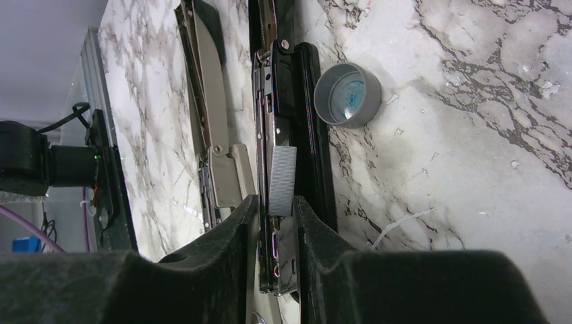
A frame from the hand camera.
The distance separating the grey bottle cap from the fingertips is 73 millimetres.
